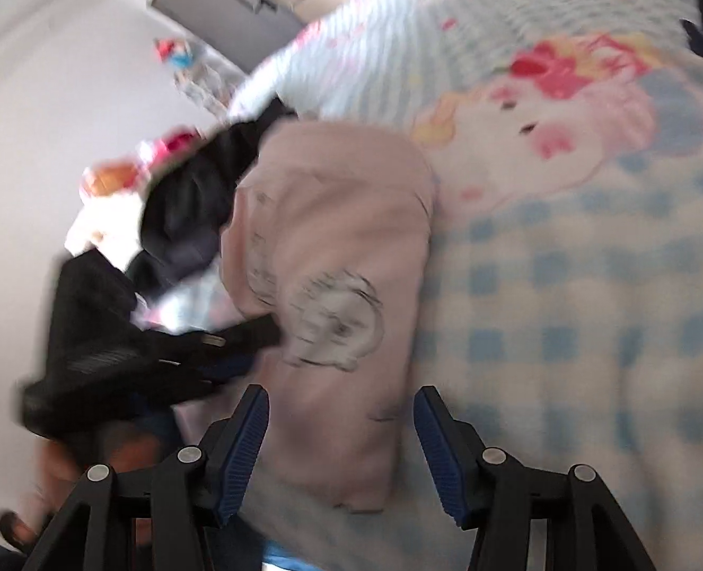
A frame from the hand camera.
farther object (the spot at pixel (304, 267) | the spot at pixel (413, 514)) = the spot at pixel (304, 267)
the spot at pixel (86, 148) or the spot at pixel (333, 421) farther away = the spot at pixel (86, 148)
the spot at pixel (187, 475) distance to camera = 6.3 cm
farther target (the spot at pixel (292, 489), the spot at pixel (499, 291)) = the spot at pixel (292, 489)
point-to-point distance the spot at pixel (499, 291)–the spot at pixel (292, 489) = 15.1 cm
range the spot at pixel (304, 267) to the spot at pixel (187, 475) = 10.1 cm
